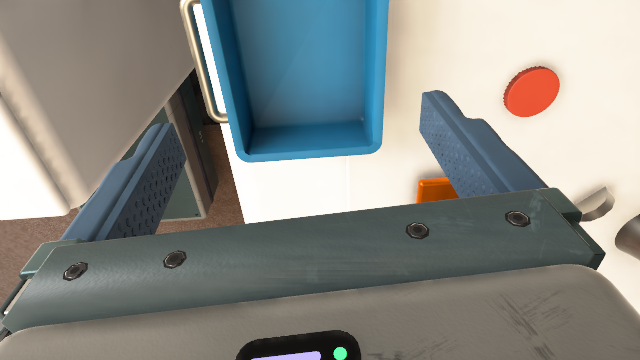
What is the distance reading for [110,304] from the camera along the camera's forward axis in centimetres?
6.5

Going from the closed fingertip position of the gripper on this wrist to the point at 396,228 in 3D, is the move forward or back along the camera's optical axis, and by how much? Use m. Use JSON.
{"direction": "back", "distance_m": 0.088}

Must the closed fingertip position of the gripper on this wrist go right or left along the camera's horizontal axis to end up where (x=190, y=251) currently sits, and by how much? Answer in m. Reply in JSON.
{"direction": "left", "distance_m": 0.018}

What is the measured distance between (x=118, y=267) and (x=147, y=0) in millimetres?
815

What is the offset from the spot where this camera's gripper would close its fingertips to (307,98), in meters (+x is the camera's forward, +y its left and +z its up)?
(0.203, 0.004, 0.060)

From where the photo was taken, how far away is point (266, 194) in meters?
0.452

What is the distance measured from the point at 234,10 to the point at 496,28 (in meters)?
0.249

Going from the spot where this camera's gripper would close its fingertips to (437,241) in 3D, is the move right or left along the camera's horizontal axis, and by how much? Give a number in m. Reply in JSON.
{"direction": "right", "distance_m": 0.032}

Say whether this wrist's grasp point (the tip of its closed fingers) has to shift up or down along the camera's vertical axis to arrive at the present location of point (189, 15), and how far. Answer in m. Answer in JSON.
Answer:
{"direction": "up", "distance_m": 0.101}

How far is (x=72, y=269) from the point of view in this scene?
0.238 ft

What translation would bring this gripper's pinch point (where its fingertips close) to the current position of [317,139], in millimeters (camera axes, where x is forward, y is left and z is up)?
(191, -7, 16)

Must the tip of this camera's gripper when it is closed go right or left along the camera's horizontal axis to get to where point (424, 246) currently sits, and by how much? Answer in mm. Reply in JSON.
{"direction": "right", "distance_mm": 30}

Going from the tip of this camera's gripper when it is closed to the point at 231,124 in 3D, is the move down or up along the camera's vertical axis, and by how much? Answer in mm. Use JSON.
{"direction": "up", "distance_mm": 25}

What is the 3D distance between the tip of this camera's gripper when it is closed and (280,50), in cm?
20.2

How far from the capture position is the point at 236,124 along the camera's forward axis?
31.7cm

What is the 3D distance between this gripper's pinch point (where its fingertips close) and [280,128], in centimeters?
22.1

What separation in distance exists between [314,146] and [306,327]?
29.0 cm

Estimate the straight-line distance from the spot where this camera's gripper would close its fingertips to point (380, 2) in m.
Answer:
0.159

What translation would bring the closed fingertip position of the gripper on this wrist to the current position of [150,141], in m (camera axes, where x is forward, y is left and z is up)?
(-0.020, 0.059, -0.009)

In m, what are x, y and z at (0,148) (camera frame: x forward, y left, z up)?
(0.405, 0.370, 0.036)
